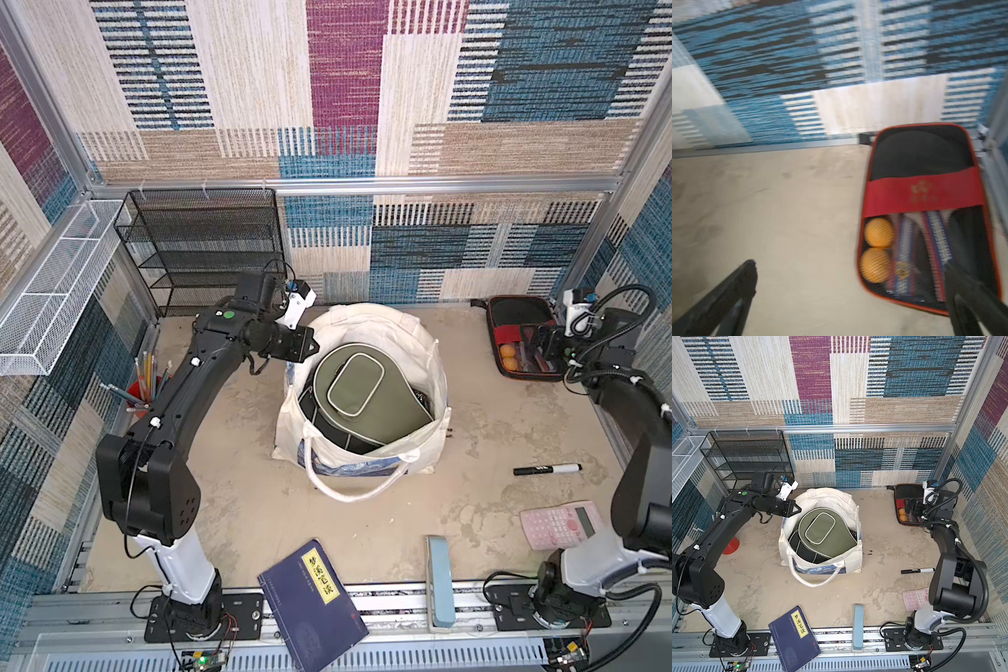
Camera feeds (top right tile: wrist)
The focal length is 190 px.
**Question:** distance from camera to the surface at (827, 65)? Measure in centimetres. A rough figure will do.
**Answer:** 34 centimetres

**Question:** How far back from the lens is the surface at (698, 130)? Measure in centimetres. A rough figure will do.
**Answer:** 53 centimetres

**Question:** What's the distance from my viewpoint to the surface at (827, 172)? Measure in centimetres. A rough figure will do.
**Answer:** 39 centimetres

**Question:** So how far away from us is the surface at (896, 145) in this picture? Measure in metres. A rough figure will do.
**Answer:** 0.36 metres

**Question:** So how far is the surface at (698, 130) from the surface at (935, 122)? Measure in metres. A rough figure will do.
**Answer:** 0.59 metres

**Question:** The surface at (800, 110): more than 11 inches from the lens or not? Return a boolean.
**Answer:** true

